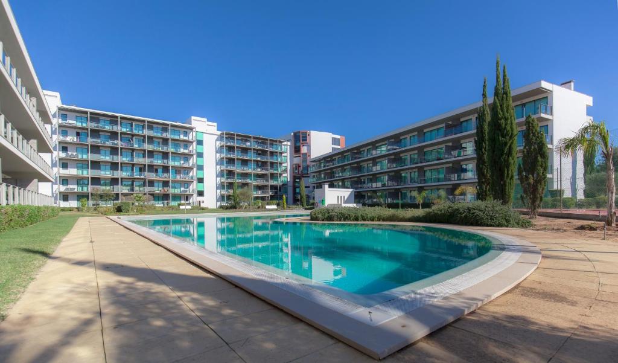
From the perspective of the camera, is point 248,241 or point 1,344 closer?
point 1,344

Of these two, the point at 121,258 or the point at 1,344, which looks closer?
the point at 1,344

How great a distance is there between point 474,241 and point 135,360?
40.0 ft

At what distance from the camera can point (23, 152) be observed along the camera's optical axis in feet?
53.8

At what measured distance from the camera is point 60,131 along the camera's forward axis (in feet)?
140

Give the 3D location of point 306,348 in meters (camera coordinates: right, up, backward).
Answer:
(-0.03, -1.55, -2.73)

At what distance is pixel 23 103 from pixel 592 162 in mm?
30103

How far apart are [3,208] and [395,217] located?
20.7 m

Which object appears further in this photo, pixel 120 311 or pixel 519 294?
pixel 519 294

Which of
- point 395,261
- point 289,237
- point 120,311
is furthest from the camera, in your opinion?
point 289,237

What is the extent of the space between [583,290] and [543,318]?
1.78m

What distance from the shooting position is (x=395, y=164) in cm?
4303

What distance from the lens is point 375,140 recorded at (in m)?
47.2

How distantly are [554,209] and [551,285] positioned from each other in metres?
20.8

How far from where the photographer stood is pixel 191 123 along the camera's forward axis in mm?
56156

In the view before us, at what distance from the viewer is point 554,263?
254 inches

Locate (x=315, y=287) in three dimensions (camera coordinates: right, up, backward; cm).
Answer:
(11, -187, -518)

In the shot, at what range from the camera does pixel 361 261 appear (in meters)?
9.22

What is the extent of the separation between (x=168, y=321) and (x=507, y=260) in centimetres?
697

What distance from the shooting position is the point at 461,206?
659 inches

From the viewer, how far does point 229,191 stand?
56750mm

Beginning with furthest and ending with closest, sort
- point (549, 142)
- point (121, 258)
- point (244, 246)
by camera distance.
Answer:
point (549, 142) → point (244, 246) → point (121, 258)

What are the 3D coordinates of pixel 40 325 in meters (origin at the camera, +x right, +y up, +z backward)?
(-2.98, -1.60, -3.26)
